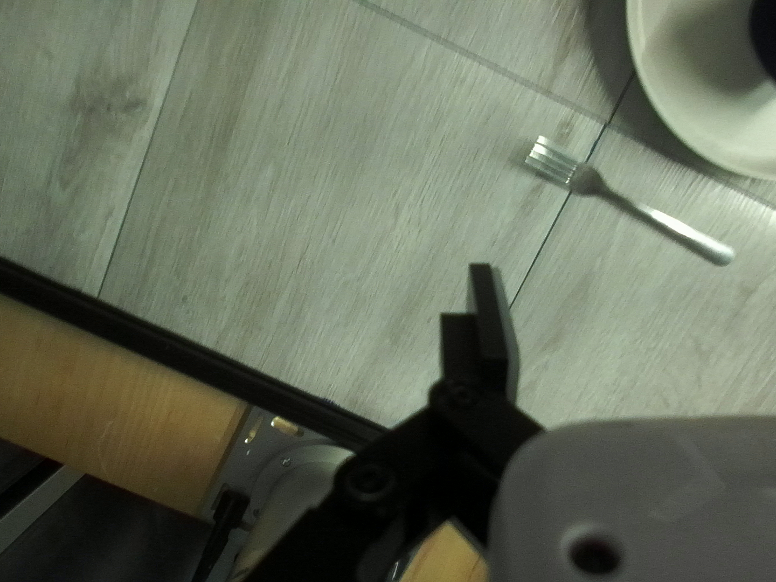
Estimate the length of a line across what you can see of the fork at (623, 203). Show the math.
True span ≈ 18.1 cm
Edge pixels: (531, 149), (726, 264)
Apparent span = sqrt((726 - 531)^2 + (264 - 149)^2) = 226 px
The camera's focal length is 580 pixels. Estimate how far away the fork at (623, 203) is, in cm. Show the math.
Depth = focal length * true span / apparent span = 580 * 18.1 / 226 = 46.5 cm
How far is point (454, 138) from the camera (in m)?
0.447
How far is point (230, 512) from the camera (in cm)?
50.8
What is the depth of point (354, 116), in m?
0.445
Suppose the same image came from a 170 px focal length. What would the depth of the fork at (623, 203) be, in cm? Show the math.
Depth = focal length * true span / apparent span = 170 * 18.1 / 226 = 13.6 cm
